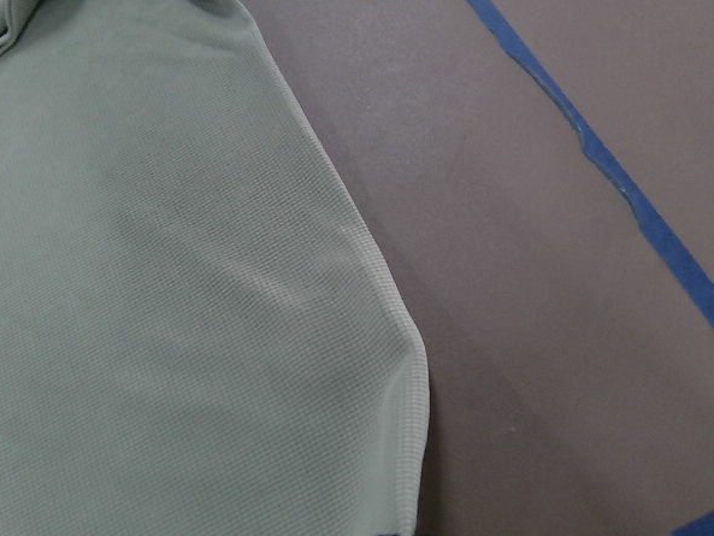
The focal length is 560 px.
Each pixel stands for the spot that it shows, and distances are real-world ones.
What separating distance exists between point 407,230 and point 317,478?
0.108 meters

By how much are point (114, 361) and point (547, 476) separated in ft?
0.610

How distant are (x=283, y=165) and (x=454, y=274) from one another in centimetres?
9.7

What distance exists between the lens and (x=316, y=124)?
10.71 inches

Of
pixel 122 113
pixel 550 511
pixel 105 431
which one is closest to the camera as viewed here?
pixel 550 511

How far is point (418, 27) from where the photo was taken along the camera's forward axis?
0.279 meters

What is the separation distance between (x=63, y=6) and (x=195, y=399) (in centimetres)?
26.4

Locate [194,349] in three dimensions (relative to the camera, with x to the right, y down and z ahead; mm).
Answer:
(-71, 36, 243)

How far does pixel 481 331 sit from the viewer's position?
0.221 metres

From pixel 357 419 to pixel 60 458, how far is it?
0.130 metres

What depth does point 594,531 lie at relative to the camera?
0.190 meters

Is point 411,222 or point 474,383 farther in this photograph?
point 411,222

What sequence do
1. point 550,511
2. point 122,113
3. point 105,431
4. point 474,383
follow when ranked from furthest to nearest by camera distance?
1. point 122,113
2. point 105,431
3. point 474,383
4. point 550,511

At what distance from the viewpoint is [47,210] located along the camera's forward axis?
28.7 cm

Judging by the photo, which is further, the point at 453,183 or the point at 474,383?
the point at 453,183

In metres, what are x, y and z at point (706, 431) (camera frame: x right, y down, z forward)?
(0.122, 0.057, 0.193)

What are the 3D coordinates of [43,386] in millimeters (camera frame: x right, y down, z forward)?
(-142, 53, 252)

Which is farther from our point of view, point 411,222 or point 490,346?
point 411,222

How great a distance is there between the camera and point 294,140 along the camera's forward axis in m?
0.268

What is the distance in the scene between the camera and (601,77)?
0.814 feet

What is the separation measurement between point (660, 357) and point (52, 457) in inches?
9.83

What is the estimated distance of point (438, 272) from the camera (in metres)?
0.233

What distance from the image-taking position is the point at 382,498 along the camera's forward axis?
0.192 m
